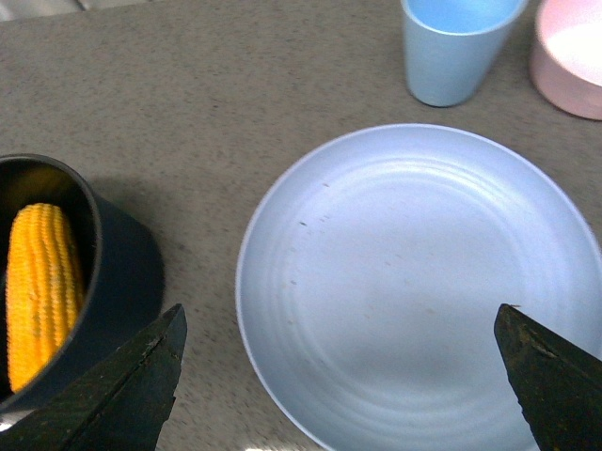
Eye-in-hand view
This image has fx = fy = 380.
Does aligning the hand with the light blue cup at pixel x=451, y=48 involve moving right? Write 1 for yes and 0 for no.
1
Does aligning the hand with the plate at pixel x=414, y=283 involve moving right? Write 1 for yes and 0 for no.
1
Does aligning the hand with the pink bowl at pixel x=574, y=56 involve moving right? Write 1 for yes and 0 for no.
1
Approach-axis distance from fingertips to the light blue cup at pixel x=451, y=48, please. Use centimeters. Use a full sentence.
The light blue cup at pixel x=451, y=48 lies ahead of the gripper tips, along the gripper axis, by 19.4 centimeters.
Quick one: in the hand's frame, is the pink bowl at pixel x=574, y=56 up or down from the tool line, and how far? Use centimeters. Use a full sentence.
The up/down offset of the pink bowl at pixel x=574, y=56 from the tool axis, in the tool frame, is 4.1 centimeters up.
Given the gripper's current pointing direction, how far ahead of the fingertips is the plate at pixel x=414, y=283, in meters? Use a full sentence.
The forward offset of the plate at pixel x=414, y=283 from the gripper's fingertips along the gripper's pointing direction is 0.126 meters.
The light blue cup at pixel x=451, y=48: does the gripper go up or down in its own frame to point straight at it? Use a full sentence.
For pointing at the light blue cup at pixel x=451, y=48, the required vertical shift in the gripper's frame is up.
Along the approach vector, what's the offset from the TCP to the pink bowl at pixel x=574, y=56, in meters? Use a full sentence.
Projected onto the approach axis, the distance from the fingertips to the pink bowl at pixel x=574, y=56 comes to 0.254 meters.
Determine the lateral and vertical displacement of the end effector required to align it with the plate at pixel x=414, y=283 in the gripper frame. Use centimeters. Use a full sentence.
To center the plate at pixel x=414, y=283 on the tool axis, the gripper moves 6.8 centimeters right and 8.8 centimeters down.
